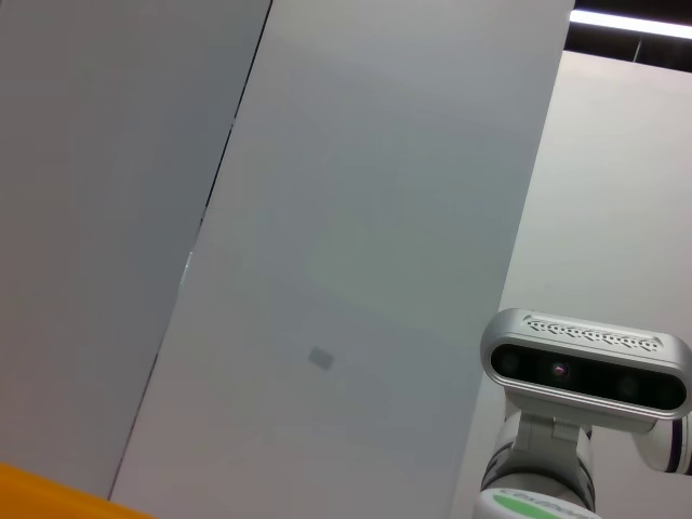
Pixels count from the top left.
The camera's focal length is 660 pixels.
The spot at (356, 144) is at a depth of 87.4 centimetres.
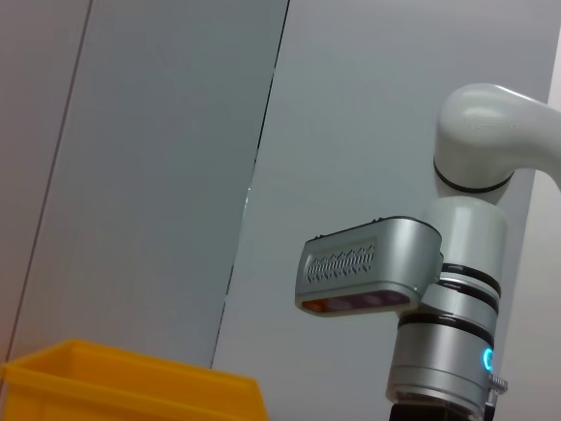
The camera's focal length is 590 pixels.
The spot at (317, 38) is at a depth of 92.1 centimetres.
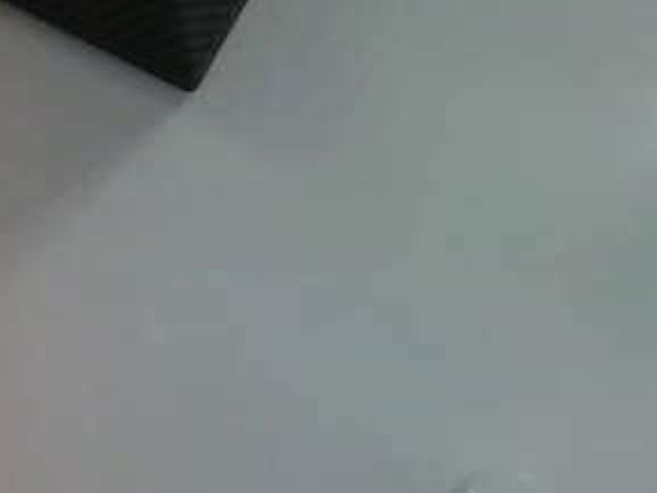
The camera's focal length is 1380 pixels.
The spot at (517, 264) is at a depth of 23.6 centimetres.
